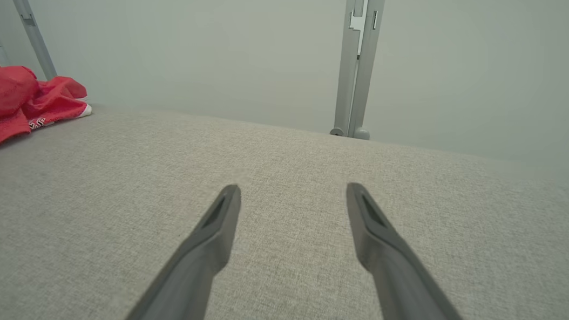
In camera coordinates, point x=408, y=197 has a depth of 0.238 m.
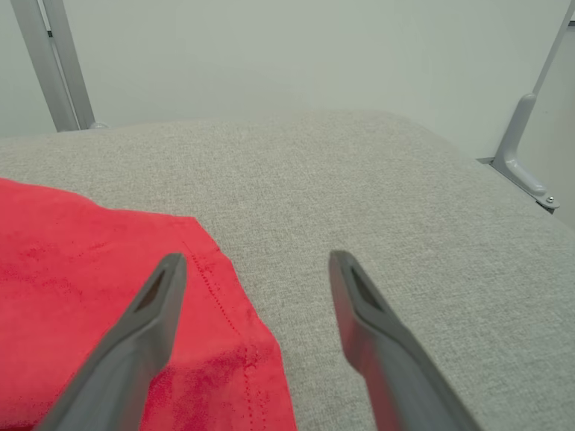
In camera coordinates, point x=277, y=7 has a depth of 0.649 m.
